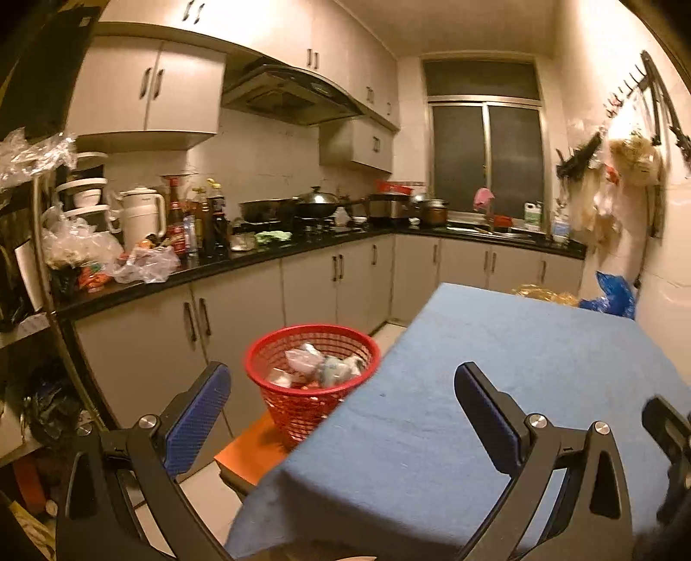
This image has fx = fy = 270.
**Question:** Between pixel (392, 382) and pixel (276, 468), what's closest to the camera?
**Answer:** Between pixel (392, 382) and pixel (276, 468), the lens is nearest to pixel (276, 468).

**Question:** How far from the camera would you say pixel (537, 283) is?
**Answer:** Measured from the camera, pixel (537, 283) is 4.6 feet away.

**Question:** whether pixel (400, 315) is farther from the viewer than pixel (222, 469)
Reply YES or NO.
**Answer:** YES

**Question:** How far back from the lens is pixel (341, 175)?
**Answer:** The depth at pixel (341, 175) is 6.9 feet.

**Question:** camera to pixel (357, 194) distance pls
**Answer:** Pixel (357, 194) is at a depth of 7.8 feet.

